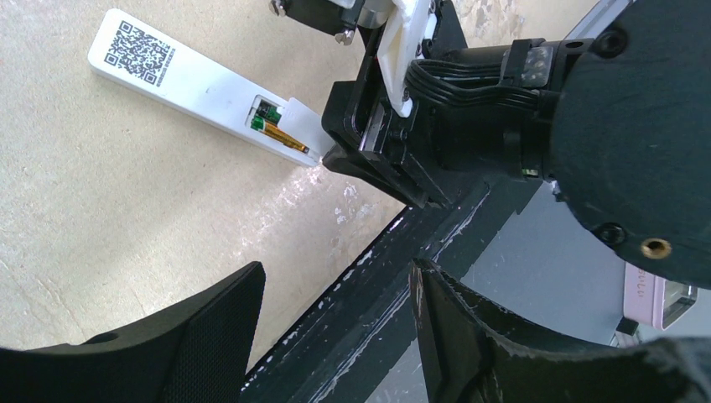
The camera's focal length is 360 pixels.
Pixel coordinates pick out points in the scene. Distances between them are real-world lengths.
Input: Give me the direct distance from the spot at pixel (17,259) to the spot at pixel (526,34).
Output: Around 51.3 cm, point to point.
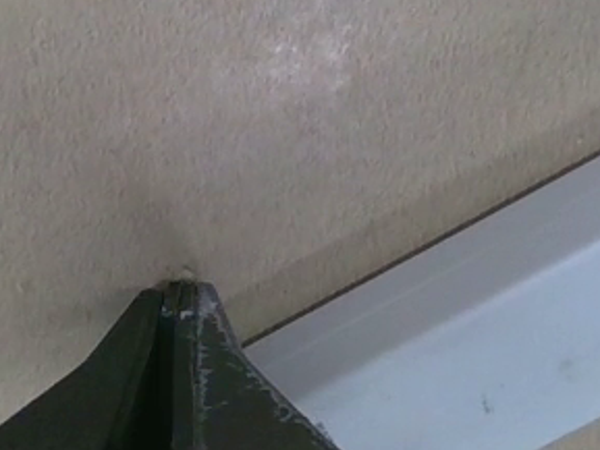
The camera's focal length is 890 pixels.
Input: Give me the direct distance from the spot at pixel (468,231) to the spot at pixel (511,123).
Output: Around 2.0 cm, point to point.
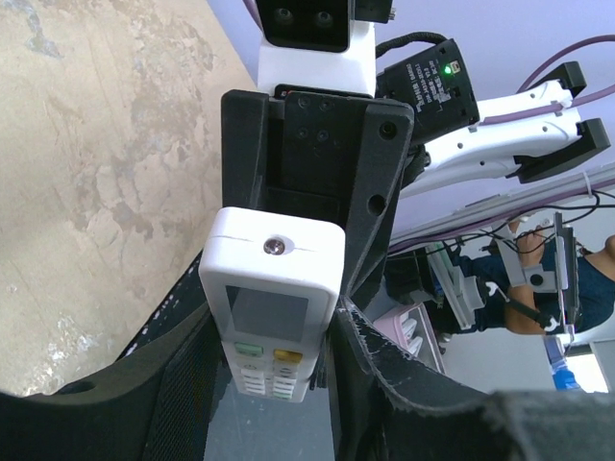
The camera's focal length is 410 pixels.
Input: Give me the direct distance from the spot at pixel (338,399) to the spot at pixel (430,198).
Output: Around 72.6 cm, point to point.
